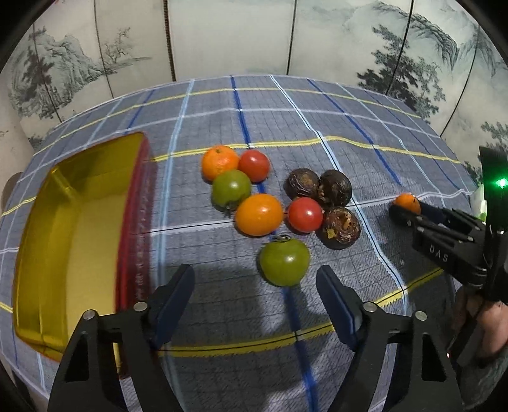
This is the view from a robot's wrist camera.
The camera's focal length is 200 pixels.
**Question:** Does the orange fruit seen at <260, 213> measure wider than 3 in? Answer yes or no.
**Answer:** no

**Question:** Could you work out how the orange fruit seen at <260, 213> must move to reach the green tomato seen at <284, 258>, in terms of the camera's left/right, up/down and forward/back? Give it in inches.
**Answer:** right: 0.6 in, down: 1.2 in, back: 0.8 in

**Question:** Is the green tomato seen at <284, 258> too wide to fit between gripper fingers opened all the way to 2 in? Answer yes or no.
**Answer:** no

